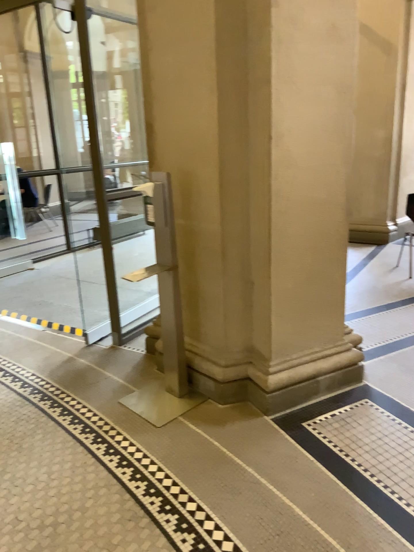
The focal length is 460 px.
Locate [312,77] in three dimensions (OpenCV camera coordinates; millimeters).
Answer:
(522, -979, 2277)

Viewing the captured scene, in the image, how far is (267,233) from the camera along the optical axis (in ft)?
7.87

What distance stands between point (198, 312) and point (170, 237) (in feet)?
1.68

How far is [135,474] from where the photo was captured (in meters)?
2.15

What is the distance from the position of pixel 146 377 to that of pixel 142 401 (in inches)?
11.6

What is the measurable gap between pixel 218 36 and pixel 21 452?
2.30 meters

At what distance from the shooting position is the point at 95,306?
439 centimetres

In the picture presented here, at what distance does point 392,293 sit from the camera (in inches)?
171

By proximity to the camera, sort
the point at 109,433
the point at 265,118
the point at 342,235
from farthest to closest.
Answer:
the point at 342,235 → the point at 109,433 → the point at 265,118

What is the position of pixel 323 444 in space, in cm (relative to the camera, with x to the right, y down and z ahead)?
(58, 86, 231)

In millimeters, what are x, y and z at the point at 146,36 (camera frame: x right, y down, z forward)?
(-347, -1346, 2590)

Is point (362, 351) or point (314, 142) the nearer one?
point (314, 142)

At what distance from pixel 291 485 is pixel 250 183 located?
149cm

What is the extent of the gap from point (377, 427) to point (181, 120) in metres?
1.96

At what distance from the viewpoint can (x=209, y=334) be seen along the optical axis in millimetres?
2742

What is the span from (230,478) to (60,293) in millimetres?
3107

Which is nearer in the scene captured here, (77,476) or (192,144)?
(77,476)

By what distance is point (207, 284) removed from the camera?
266 cm

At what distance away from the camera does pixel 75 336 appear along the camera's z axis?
3775mm

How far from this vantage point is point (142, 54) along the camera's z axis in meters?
2.68

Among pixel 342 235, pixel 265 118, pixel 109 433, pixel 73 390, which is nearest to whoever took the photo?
pixel 265 118

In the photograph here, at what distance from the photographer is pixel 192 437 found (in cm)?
240

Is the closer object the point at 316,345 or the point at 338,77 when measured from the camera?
the point at 338,77
